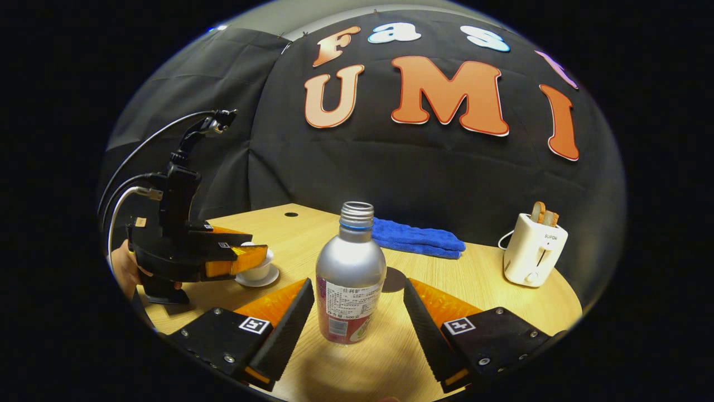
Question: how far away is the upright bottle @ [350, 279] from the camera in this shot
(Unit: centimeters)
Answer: 11.6 cm

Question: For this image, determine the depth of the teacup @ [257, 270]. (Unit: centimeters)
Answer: 23.4 cm

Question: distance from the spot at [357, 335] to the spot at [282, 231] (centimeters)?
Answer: 40.4 cm

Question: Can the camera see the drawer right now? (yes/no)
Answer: No

